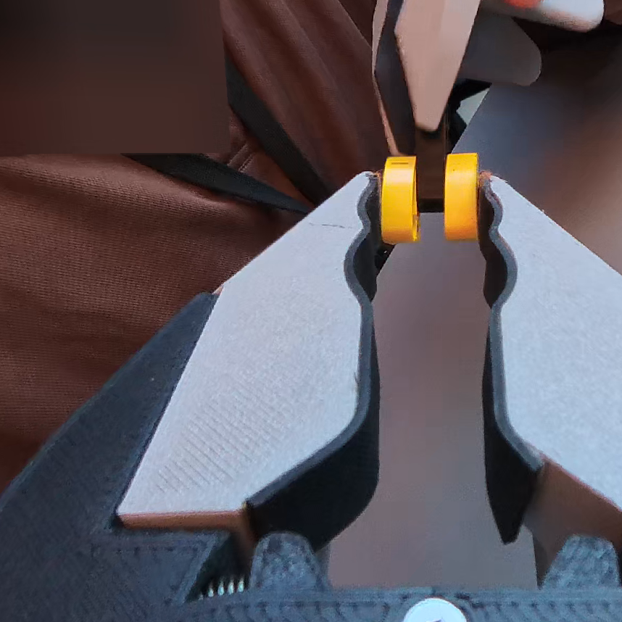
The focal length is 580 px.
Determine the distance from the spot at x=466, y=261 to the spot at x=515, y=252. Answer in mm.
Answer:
Approx. 165 millimeters
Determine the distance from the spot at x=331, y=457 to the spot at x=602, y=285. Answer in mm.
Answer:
Approx. 53 millimeters
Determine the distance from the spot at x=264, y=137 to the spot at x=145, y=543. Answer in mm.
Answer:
Approx. 264 millimeters
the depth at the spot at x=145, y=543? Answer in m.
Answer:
Approx. 0.069 meters
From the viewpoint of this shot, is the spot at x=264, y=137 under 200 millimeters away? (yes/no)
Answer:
No
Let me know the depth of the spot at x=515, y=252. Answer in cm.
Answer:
Approx. 9.9 centimeters
